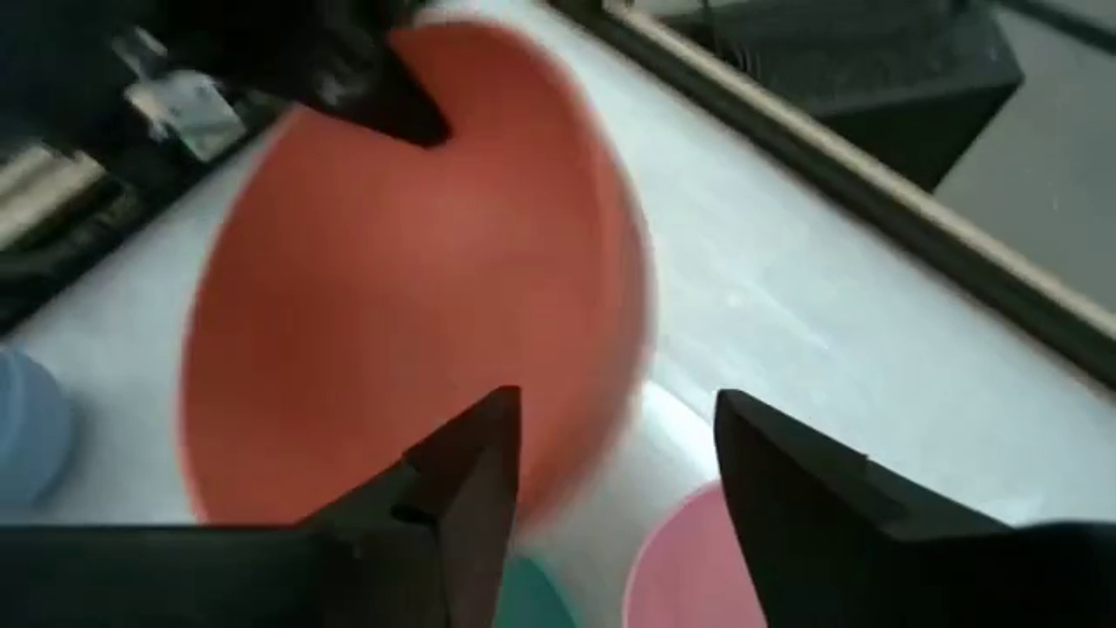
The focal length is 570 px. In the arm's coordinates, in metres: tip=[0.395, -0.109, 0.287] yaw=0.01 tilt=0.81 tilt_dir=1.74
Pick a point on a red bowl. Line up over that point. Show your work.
Red bowl: at (424, 276)
Going straight down, the gripper lands at: (650, 528)
Error right in the image ≈ -0.085 m
Error up in the image ≈ 0.087 m
Image right, in the arm's axes = (cos(yaw), sin(yaw)) = (cos(0.01), sin(0.01)) = (1.000, 0.010)
Image up, in the arm's axes = (-sin(yaw), cos(yaw)) = (-0.010, 1.000)
Move = error right × image right + error up × image up = -0.085 × (1.000, 0.010) + 0.087 × (-0.010, 1.000) = (-0.086, 0.086) m
Target = tip + move = (0.395, -0.109) + (-0.086, 0.086) = (0.309, -0.023) m
Distance to move = √((-0.086)² + 0.086²) = 0.122 m
Lined up before the move (within 0.02 m)? 0.122 ≥ 0.02, so no
